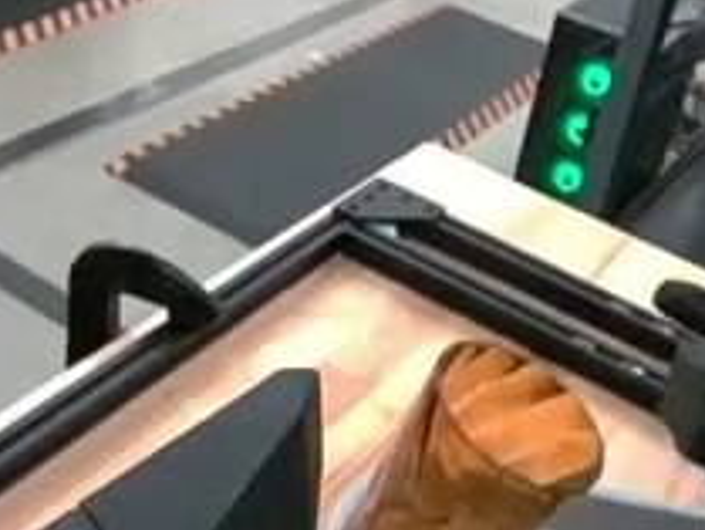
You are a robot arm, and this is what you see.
Depth ordering question: the surface at (x=561, y=42) in front of the surface at (x=139, y=474) relative to the camera? no
Which one is less deep in the scene, the surface at (x=193, y=28) or the surface at (x=170, y=143)? the surface at (x=170, y=143)
quick check: the surface at (x=187, y=18) or the surface at (x=659, y=79) closer to cam? the surface at (x=659, y=79)
Camera-to-surface at (x=291, y=197) range? 8.1 feet
Distance of the surface at (x=139, y=474) relative to the surface at (x=170, y=143)? 8.5 feet
How far apart are the surface at (x=193, y=28) and the surface at (x=561, y=42) in real space, point to point? 4.0 feet
Based on this photo, what's the distance between the surface at (x=659, y=79) and the surface at (x=291, y=197)? 2.8 feet
